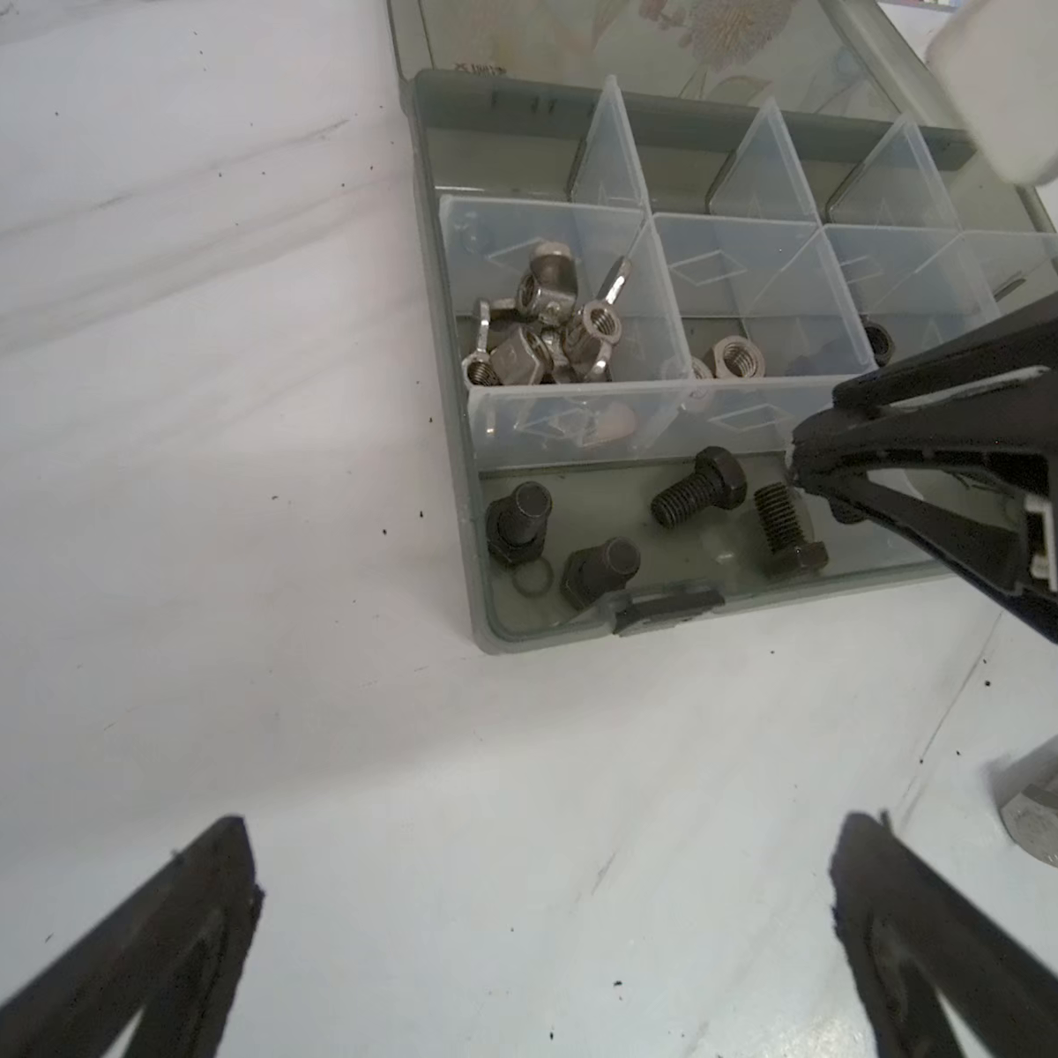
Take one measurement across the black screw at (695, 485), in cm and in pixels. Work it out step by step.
Physical size ~ 3.6 cm
Edges: (653, 498), (744, 471)
Size in the image = sqrt((744 - 653)**2 + (498 - 471)**2) = 95 px
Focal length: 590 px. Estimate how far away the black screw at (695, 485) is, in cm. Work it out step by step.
Distance from the camera = focal length * physical size / size in the image = 590 * 3.6 / 95 = 22.4 cm
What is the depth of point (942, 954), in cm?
7.0
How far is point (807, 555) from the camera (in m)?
0.220
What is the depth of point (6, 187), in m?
0.215
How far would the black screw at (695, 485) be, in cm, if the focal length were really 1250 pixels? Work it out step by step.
Distance from the camera = focal length * physical size / size in the image = 1250 * 3.6 / 95 = 47.4 cm
